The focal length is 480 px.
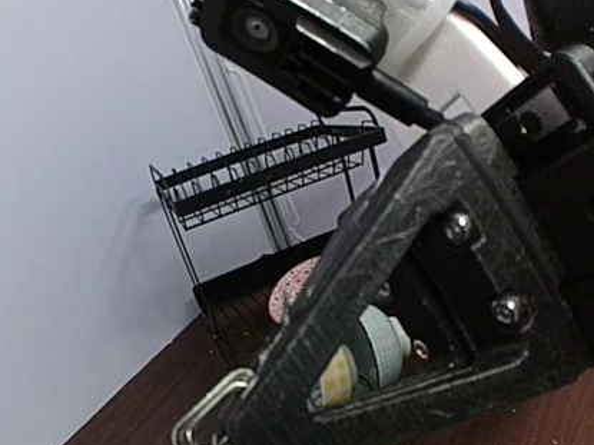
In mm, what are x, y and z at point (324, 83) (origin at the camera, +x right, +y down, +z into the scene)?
(8, -38, 128)

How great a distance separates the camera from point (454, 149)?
100 mm

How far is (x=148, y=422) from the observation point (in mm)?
571

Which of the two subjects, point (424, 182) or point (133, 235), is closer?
point (424, 182)

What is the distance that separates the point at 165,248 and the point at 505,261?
2.298ft

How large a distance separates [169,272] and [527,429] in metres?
0.571

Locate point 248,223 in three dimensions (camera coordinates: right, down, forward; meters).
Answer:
(-0.091, 0.003, 0.902)

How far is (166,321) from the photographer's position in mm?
742

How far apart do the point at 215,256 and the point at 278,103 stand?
291 mm

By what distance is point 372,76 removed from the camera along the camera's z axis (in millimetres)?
124

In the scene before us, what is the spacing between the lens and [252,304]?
75.4cm

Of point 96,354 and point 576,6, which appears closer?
point 576,6

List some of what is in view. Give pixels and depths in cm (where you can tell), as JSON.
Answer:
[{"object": "black wire rack", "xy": [266, 170]}, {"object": "silver clip", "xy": [202, 428], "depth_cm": 9.0}]

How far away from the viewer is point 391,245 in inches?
3.77

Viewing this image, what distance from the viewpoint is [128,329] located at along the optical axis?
683 mm

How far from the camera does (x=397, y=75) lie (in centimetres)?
13.3

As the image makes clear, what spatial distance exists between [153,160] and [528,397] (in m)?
0.717

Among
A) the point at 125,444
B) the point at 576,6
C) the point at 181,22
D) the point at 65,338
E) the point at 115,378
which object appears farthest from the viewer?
the point at 181,22
